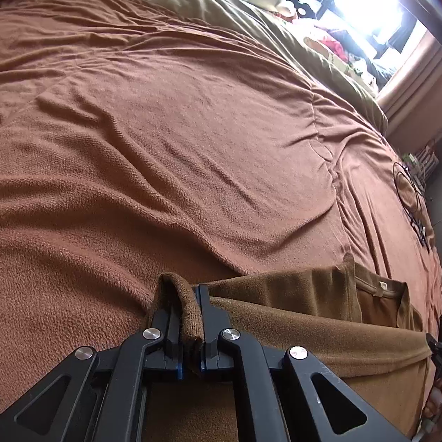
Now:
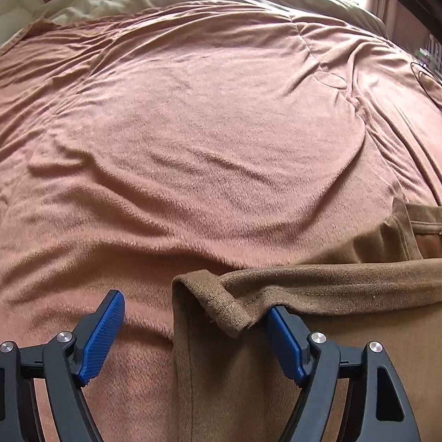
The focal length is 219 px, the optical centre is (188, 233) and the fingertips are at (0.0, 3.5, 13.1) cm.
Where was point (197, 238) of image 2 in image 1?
[195, 225]
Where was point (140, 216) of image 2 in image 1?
[147, 187]
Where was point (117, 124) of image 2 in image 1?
[139, 103]
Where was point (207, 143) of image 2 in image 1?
[214, 155]
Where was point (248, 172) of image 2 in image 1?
[240, 191]
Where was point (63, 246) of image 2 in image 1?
[57, 184]
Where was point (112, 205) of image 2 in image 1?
[121, 167]
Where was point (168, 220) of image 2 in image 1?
[170, 202]
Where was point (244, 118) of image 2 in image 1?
[247, 150]
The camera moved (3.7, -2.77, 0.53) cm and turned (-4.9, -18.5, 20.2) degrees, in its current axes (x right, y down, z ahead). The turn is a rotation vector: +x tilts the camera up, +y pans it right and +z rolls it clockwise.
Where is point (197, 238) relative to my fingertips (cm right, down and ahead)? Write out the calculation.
Same point in image 1: (195, 225)
Lens distortion: small
Corrected for the turn = (195, 225) rotated by (4.9, 18.5, -20.2) degrees = (261, 190)
Disparity in x = 261 − 197 = 64 px
Pixels from centre = 261 − 188 = 73 px
Depth = (focal length × move right − pixels from centre × move ahead) ÷ disparity = (219 × 3.7 − 73 × 0.53) ÷ 64 = (810.3 − 38.69) ÷ 64 = 771.61 ÷ 64 = 12.1 cm
Right of the camera = (x − centre x) × depth ÷ focal length = (197 − 188) × 12.1 ÷ 219 = 0.5 cm
Down from the camera = (y − centre y) × depth ÷ focal length = (238 − 233) × 12.1 ÷ 219 = 0.3 cm
From the fingertips = (right, down, depth) − fingertips = (0.5, 0.3, 12.1) − (0.0, 3.5, 13.1) = (0.5, -3.2, -1.0) cm
Between the fingers? no
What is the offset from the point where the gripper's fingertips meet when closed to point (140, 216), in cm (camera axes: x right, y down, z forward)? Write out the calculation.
Same point in image 1: (147, 187)
Lens distortion: small
Corrected for the turn = (147, 187) rotated by (4.9, 18.5, -20.2) degrees = (200, 173)
Disparity in x = 200 − 140 = 60 px
Pixels from centre = 200 − 188 = 12 px
Depth = (focal length × move right − pixels from centre × move ahead) ÷ disparity = (219 × 3.7 − 12 × 0.53) ÷ 60 = (810.3 − 6.36) ÷ 60 = 803.94 ÷ 60 = 13.4 cm
Right of the camera = (x − centre x) × depth ÷ focal length = (140 − 188) × 13.4 ÷ 219 = -2.9 cm
Down from the camera = (y − centre y) × depth ÷ focal length = (216 − 233) × 13.4 ÷ 219 = -1.0 cm
From the fingertips = (right, down, depth) − fingertips = (-2.9, -1.0, 13.4) − (0.0, 3.5, 13.1) = (-2.9, -4.5, 0.3) cm
Between the fingers? no
